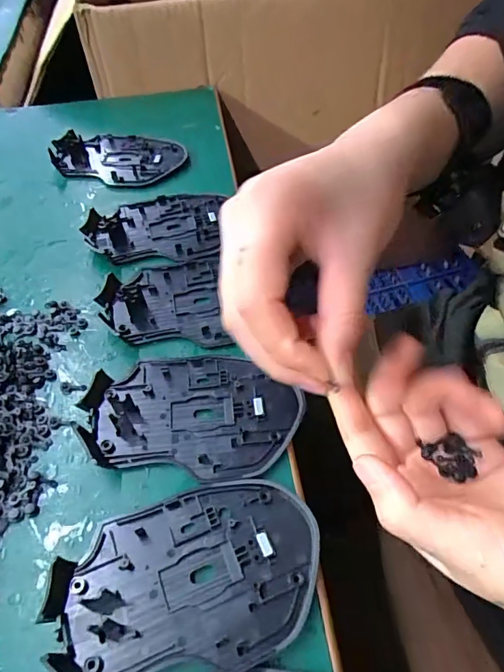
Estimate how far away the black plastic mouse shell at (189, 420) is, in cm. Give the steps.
Opposite edges: (76, 405), (304, 405)
Real size ≈ 12.3 cm
Size in pixels = 304 - 76 = 228 px
Focal length ≈ 460 px
Distance from the camera = focal length * real size / size in pixels = 460 * 12.3 / 228 = 24.8 cm
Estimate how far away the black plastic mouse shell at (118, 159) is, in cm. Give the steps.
Opposite edges: (48, 150), (187, 162)
Real size ≈ 12.2 cm
Size in pixels = sqrt((187 - 48)^2 + (162 - 150)^2) = 140 px
Distance from the camera = focal length * real size / size in pixels = 460 * 12.2 / 140 = 40.1 cm
